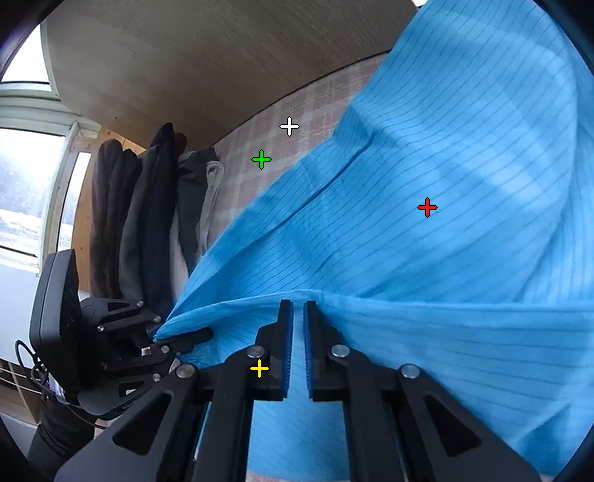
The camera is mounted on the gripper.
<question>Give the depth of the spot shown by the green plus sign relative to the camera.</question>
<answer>The camera is 21.7cm from the spot shown by the green plus sign.</answer>
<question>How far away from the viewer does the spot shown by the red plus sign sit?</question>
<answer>I'd estimate 9.4cm.</answer>
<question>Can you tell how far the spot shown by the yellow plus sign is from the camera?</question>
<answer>Depth: 7.5cm.</answer>
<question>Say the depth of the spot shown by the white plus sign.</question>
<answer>Estimated at 19.3cm.</answer>
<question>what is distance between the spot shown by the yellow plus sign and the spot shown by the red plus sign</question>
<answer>It's about 10.0cm.</answer>
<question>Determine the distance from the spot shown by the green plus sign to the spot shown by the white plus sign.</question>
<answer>It's about 4.5cm.</answer>
